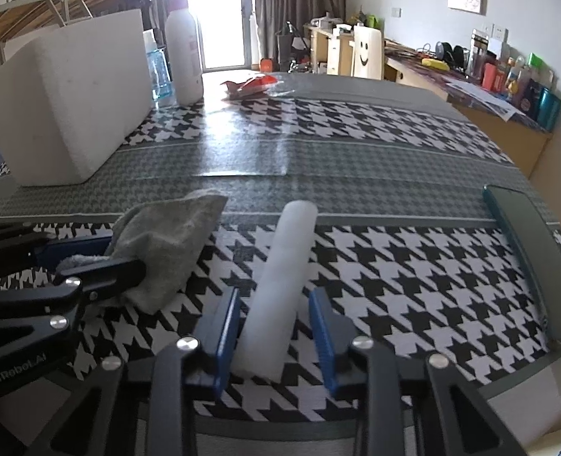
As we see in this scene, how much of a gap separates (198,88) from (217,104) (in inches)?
1.64

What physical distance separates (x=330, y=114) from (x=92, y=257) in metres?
0.289

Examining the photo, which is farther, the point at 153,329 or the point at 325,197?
the point at 325,197

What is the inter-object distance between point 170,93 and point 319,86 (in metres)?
0.254

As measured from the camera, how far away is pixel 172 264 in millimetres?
131

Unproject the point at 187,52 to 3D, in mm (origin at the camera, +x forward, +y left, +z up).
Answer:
(272, 123, 234)

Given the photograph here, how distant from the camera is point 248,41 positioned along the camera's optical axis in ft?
9.732

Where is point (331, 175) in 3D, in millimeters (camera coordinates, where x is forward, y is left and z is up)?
(205, -42, 42)

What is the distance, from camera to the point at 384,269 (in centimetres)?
14.3

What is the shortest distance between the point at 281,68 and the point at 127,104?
3.161 metres

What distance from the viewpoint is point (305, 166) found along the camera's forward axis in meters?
0.213

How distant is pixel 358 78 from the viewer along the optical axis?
17.29 inches

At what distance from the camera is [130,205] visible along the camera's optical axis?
182 millimetres

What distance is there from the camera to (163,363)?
6.3cm

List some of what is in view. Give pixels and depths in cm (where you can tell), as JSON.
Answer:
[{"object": "dark green flat case", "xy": [536, 262]}, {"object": "white foam cylinder", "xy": [280, 279], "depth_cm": 12.9}, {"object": "houndstooth tablecloth", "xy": [401, 270], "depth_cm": 14.3}]

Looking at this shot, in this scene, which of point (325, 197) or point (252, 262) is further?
point (325, 197)

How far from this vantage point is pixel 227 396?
0.097 meters

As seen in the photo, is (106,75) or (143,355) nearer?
(143,355)
